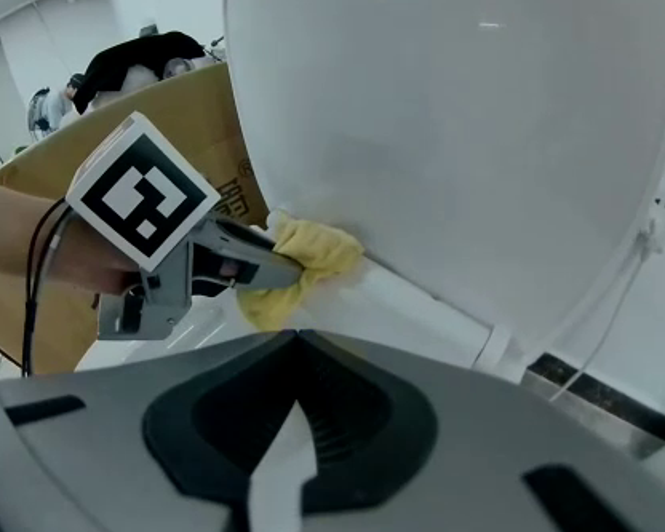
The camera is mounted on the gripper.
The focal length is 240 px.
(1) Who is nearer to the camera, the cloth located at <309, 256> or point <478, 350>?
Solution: Point <478, 350> is nearer the lens.
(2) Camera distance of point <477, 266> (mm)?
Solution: Somewhere near 156 millimetres.
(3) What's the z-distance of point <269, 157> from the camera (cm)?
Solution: Somewhere near 26.5 centimetres.
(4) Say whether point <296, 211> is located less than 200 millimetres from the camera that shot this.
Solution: nope
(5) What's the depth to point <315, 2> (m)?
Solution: Depth: 0.107 metres.
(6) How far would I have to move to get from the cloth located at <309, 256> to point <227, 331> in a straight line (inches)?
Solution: Best guess: 8.1 inches.
